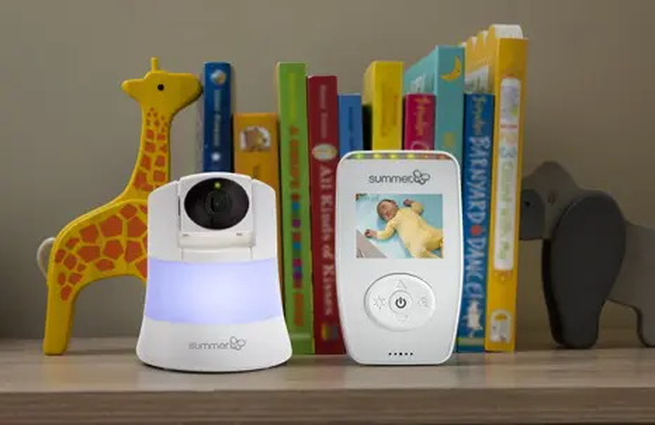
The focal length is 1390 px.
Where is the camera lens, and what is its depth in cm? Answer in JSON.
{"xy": [217, 204], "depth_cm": 77.4}
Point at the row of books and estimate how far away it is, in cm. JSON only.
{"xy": [377, 121], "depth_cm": 82.6}
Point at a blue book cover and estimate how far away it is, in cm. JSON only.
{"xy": [477, 220], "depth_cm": 83.6}
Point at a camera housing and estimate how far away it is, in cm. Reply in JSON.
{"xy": [212, 276], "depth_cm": 77.3}
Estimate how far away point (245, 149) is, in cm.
83.3
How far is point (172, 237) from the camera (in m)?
0.776
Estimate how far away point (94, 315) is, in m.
0.953
